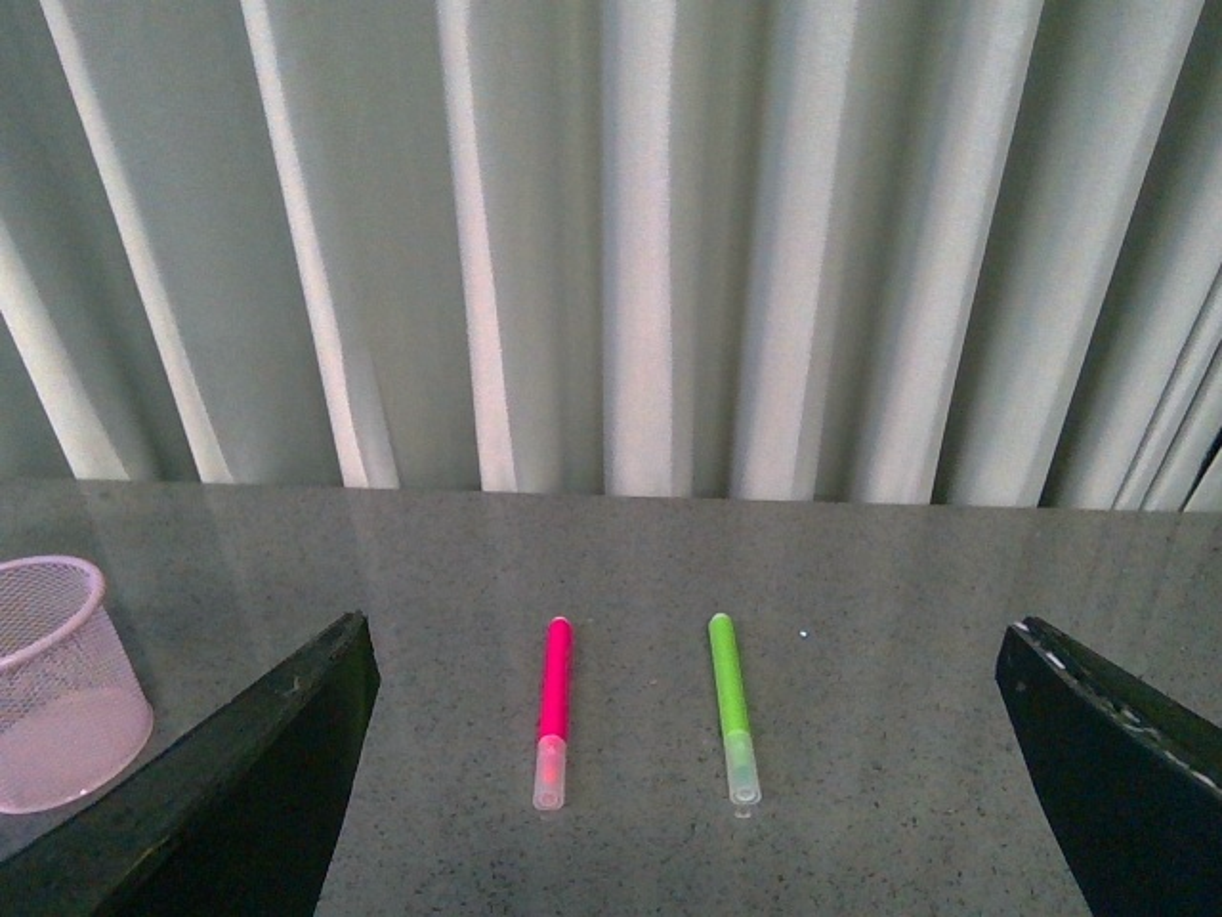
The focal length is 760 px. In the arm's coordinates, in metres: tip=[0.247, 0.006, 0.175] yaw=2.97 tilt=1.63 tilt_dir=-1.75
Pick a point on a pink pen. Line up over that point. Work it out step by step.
Pink pen: at (554, 707)
Going straight down, the gripper lands: below the picture
Error right in the picture: about -0.046 m
Error up in the picture: about 0.243 m
Picture right, in the arm's axes = (cos(yaw), sin(yaw)) = (cos(2.97), sin(2.97)) = (-0.985, 0.171)
Picture up, in the arm's axes = (-sin(yaw), cos(yaw)) = (-0.171, -0.985)
Move = error right * picture right + error up * picture up = -0.046 * (-0.985, 0.171) + 0.243 * (-0.171, -0.985) = (0.004, -0.247) m
New position = tip + move = (0.247, 0.006) + (0.004, -0.247) = (0.251, -0.241) m
Distance to move = sqrt(0.004^2 + (-0.247)^2) = 0.247 m
Lined up before the move (within 0.02 m)? 0.247 >= 0.02, so no
